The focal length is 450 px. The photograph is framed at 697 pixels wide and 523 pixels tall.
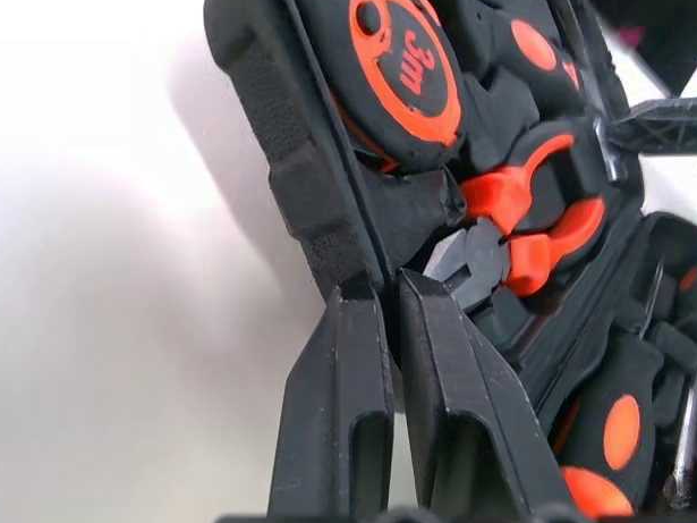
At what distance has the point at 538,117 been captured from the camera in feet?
0.522

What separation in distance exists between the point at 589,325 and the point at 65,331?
0.156 metres

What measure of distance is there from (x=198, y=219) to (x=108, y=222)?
23mm

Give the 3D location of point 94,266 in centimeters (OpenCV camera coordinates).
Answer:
(-6.1, 0.1, 10.6)

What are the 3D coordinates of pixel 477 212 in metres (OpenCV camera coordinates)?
(0.038, -0.014, 0.133)

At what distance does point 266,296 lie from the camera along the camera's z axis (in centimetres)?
12.6

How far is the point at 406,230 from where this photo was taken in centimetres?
10.8

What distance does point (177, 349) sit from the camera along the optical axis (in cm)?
10.5

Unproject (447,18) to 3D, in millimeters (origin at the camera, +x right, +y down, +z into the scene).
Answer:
(32, -79, 144)

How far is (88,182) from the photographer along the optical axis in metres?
0.115

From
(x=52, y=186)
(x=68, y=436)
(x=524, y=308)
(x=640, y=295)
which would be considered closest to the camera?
(x=68, y=436)

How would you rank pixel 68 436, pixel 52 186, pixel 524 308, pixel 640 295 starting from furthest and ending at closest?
pixel 640 295, pixel 524 308, pixel 52 186, pixel 68 436

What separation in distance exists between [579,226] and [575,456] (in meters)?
0.078

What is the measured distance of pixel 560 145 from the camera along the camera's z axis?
16.0 cm

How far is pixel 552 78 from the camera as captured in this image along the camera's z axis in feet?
0.539

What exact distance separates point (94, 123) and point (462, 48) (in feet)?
0.375

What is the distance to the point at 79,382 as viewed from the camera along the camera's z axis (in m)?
0.093

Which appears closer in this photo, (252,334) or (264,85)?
(264,85)

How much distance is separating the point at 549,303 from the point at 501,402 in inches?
3.63

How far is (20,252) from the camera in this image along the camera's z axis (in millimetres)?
99

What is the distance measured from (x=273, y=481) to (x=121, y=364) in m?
0.060

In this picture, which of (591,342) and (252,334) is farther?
(591,342)

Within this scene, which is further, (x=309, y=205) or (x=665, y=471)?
(x=665, y=471)
